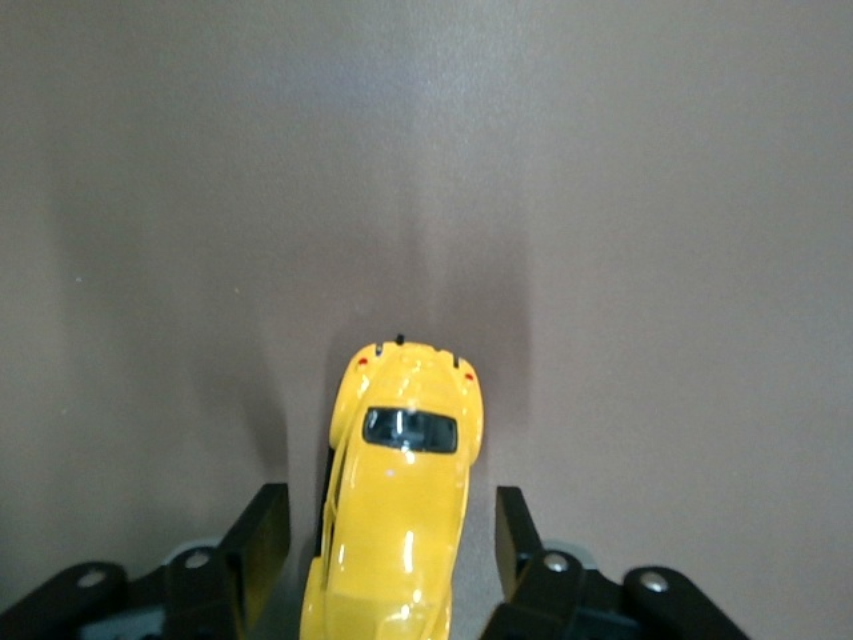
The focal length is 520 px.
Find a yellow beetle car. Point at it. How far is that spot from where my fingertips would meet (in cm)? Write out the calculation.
Where the fingertips would meet: at (395, 509), depth ≈ 16.4 cm
Yellow beetle car: at (407, 416), depth ≈ 14.1 cm
Forward = object depth − fingertip depth = 14.1 − 16.4 = -2.3 cm
Right of the fingertips ≈ 0.5 cm
Down from the fingertips ≈ -3.4 cm
Total distance = √(forward² + right² + down²) = √((-2.3)² + 0.5² + (-3.4)²) = 4.1 cm
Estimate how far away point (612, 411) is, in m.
0.174
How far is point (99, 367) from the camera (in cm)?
15.9
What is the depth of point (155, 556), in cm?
16.7
